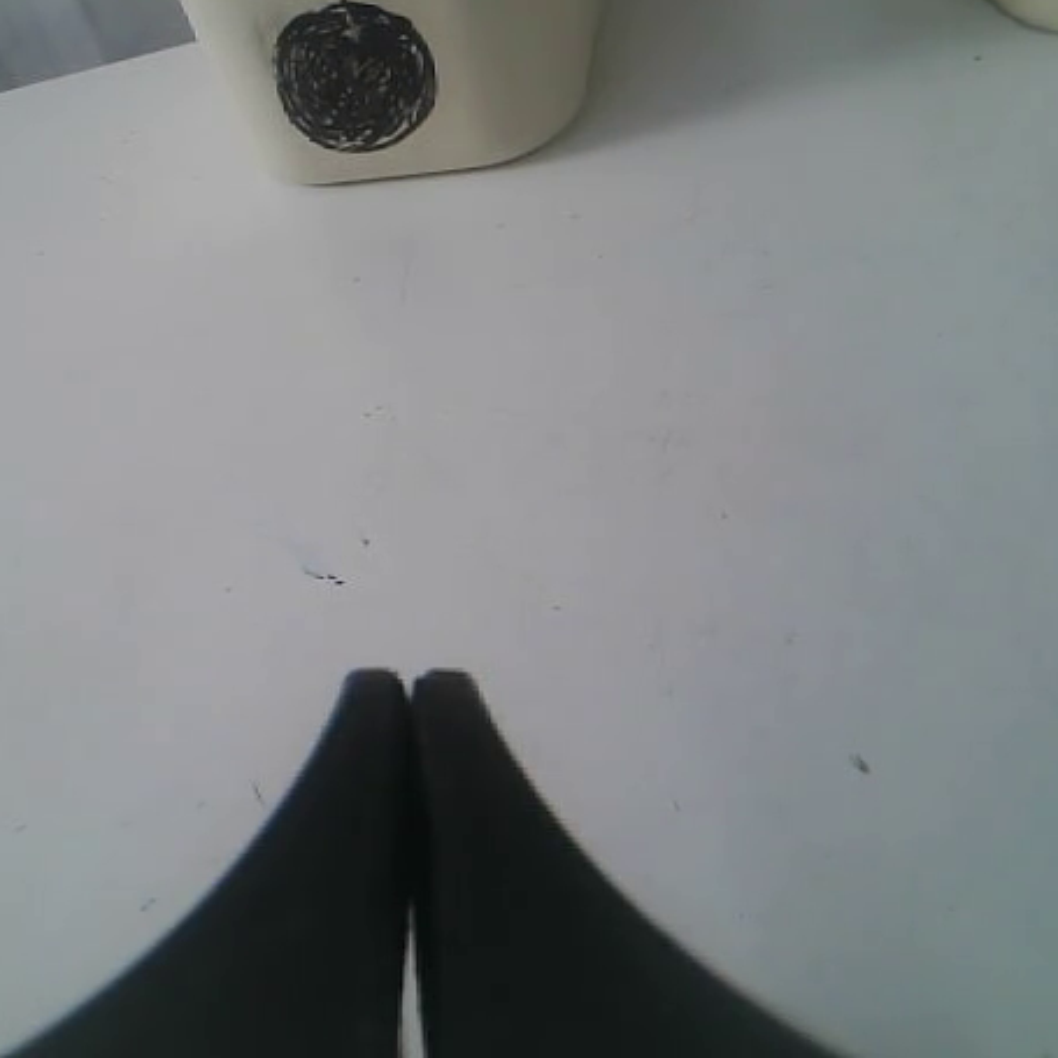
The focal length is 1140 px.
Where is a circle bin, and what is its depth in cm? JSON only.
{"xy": [375, 59], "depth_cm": 45.1}
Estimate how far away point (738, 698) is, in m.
0.266
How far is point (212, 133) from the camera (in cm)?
58.0
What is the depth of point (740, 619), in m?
0.282
